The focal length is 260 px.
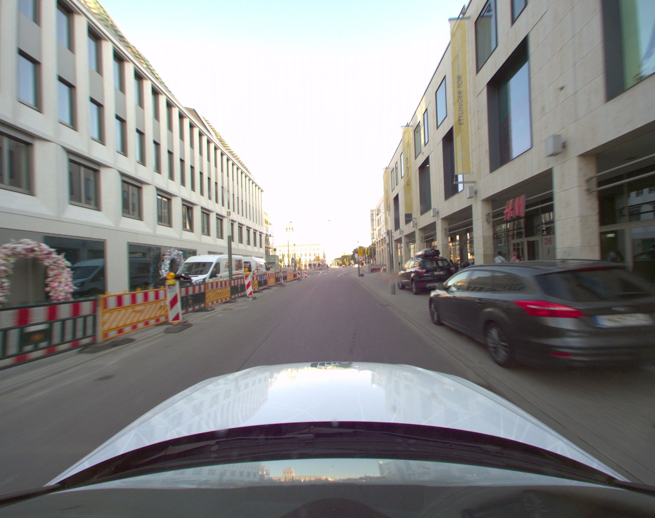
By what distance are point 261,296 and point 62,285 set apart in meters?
8.05

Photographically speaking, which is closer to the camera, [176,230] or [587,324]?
[587,324]

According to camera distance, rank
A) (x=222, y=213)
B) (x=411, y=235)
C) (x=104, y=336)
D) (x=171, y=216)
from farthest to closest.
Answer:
(x=411, y=235)
(x=222, y=213)
(x=171, y=216)
(x=104, y=336)

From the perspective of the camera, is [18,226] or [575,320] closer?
[575,320]

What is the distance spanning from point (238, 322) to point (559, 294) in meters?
7.03

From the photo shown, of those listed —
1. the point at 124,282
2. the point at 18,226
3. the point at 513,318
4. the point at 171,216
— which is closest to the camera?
the point at 513,318

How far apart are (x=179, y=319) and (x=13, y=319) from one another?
3148 mm

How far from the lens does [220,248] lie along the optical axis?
24.1 m

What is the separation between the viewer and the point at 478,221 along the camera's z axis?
12.8m

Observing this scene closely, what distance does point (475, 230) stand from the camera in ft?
43.0

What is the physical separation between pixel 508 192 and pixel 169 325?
13.6 metres

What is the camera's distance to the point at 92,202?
1233 centimetres

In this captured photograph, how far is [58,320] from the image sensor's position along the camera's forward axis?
457 centimetres

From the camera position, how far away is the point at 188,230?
1979 centimetres

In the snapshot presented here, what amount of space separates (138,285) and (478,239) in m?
20.4

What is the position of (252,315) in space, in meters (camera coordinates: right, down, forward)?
(-2.47, 1.84, 8.52)

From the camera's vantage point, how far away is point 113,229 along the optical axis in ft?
41.4

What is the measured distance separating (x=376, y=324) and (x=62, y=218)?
1272cm

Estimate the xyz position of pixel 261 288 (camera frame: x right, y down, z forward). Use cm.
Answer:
(-428, 188, 1685)

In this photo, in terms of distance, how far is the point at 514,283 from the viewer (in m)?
3.62

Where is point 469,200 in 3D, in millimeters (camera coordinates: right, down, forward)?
(7419, -2980, 13605)

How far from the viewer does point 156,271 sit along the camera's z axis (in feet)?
52.0
